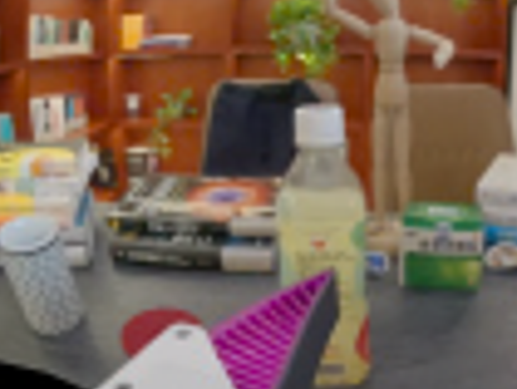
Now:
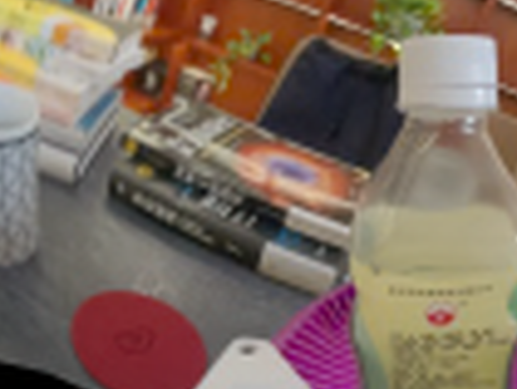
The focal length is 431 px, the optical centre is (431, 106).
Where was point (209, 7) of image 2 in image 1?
[128, 86]
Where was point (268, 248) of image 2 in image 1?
[224, 253]
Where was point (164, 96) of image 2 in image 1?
[121, 181]
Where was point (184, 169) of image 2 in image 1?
[154, 223]
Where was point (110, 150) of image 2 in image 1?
[102, 232]
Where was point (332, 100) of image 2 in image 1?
[254, 130]
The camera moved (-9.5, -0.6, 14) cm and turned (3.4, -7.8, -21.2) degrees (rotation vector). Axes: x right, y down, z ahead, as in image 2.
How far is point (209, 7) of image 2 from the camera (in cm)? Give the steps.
In image 1: (128, 86)
Lens distortion: too large to triangulate
Depth ≈ 236.1 cm
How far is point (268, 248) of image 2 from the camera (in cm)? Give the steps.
In image 1: (224, 253)
Lens distortion: too large to triangulate
Depth ≈ 30.8 cm
